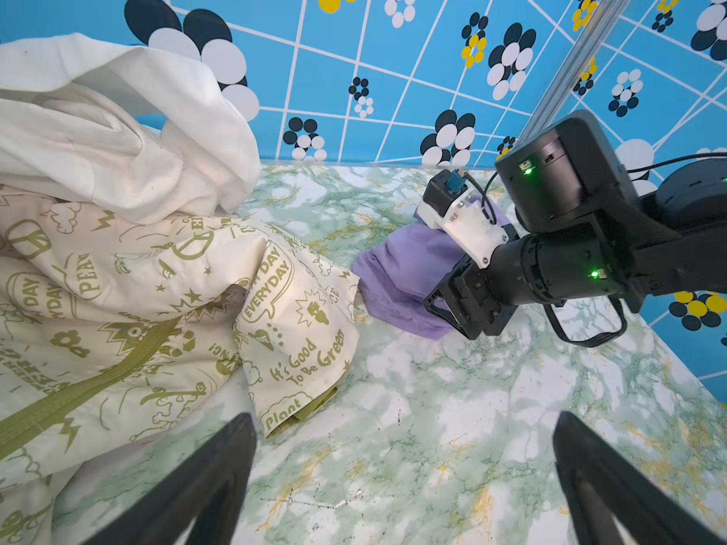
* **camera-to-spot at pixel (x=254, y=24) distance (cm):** 42.6
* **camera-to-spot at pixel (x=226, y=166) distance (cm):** 33.1
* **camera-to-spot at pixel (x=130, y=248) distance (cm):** 31.0
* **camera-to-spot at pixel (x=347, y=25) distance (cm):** 45.8
